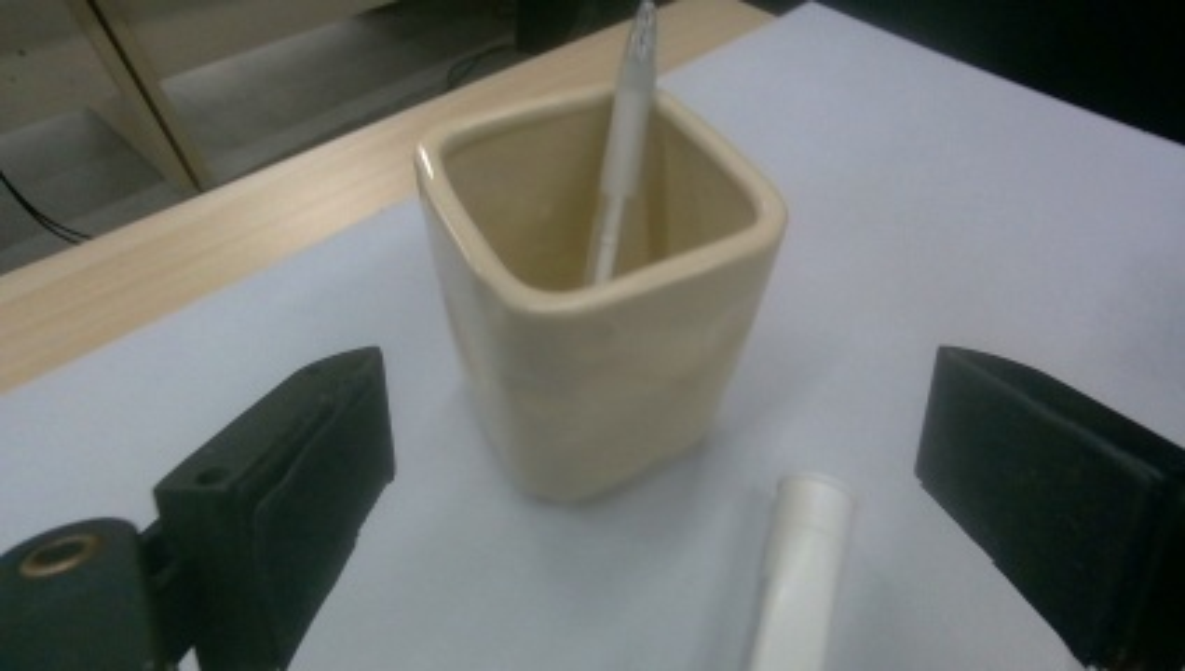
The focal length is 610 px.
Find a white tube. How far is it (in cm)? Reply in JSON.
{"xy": [817, 504], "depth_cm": 19.1}
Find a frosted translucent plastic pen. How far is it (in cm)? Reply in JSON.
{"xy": [635, 76], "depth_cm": 17.1}
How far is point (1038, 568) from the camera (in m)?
0.07
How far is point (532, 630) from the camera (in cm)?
18.3
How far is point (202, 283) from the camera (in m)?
0.30
